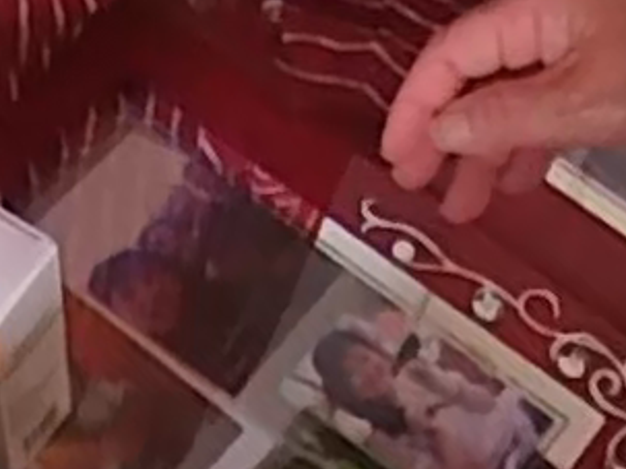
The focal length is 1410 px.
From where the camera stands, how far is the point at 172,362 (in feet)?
1.939

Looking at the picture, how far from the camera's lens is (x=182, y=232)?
2.044 feet

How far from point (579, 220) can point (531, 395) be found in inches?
3.60

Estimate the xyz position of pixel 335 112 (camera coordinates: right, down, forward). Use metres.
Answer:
(0.011, -0.057, 0.659)

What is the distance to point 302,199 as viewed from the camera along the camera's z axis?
64.5 centimetres

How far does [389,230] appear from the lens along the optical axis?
63.7 centimetres

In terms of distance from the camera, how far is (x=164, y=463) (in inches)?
22.40

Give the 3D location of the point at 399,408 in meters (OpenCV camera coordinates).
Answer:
(0.036, 0.073, 0.597)

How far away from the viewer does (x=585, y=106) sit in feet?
1.414

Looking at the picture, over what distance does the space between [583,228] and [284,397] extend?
0.538 ft

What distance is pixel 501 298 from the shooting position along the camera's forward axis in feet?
2.062

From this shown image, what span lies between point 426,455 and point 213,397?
91mm

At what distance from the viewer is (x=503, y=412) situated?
599mm

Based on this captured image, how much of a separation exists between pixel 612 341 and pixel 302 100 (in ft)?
0.584

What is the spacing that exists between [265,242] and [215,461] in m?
0.107

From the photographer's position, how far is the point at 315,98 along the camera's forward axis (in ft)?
2.164

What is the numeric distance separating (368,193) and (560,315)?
10.1 cm

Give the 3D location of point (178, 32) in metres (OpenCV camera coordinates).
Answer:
(-0.063, -0.095, 0.663)

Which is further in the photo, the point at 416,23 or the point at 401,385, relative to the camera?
the point at 416,23
